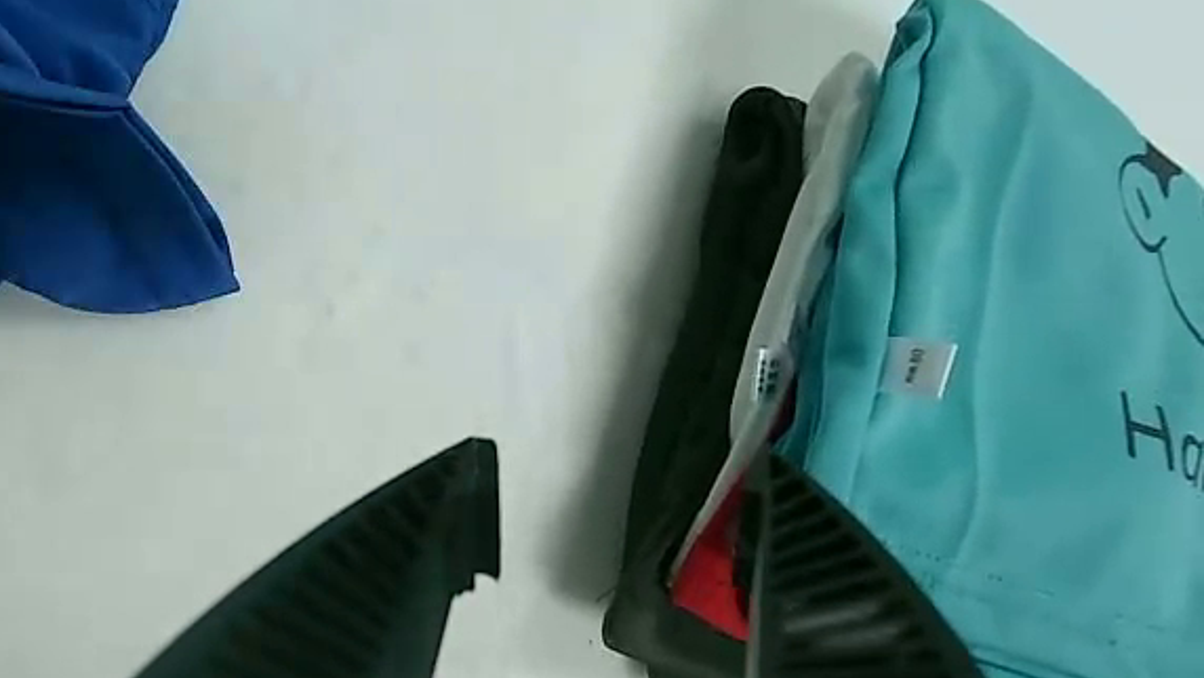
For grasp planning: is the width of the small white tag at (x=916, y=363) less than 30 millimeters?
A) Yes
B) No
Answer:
A) Yes
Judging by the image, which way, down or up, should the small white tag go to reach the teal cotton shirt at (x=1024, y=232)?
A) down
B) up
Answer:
B) up
